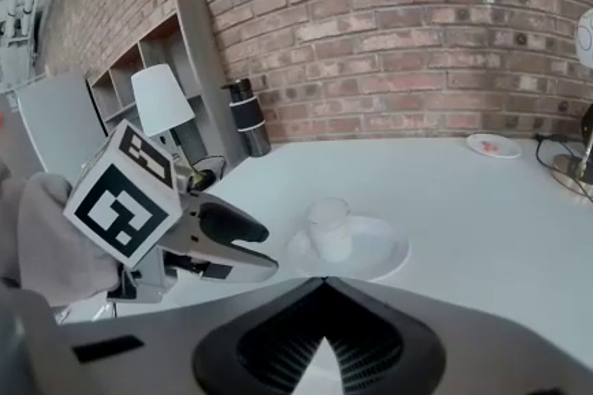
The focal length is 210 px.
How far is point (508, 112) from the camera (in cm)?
46.9
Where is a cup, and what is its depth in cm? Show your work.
Pixel: (328, 227)
Edges: (307, 231), (351, 229)
Size in the image = sqrt((351 - 307)^2 + (231 - 229)^2) = 44 px
Real size ≈ 5.7 cm
Distance = focal length * real size / size in the image = 210 * 5.7 / 44 = 27.2 cm
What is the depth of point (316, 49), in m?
0.543
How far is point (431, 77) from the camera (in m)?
0.497
